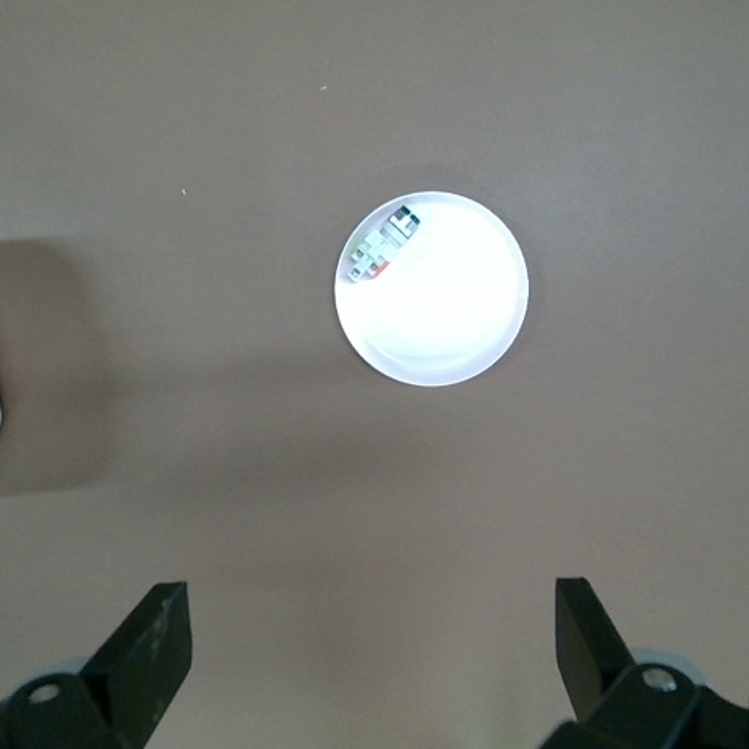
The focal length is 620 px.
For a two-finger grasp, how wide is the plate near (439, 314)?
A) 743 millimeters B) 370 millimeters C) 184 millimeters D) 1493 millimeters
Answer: C
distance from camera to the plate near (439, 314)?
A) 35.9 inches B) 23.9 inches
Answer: B
